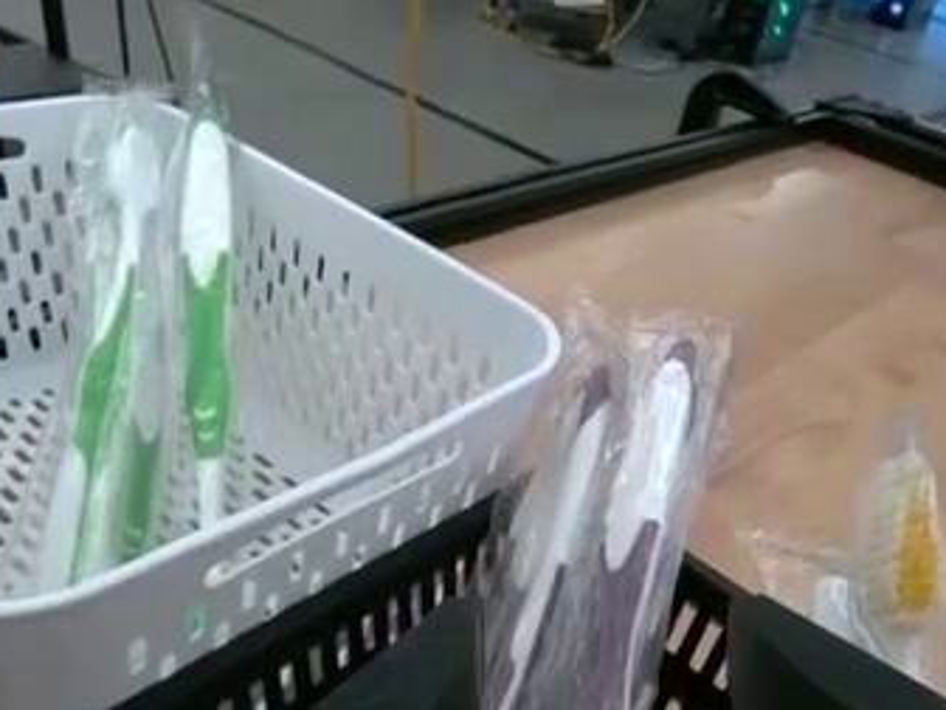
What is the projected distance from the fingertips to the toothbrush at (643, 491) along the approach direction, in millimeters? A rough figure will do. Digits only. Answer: 76
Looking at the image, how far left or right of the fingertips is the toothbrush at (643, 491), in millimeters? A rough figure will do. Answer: right 15
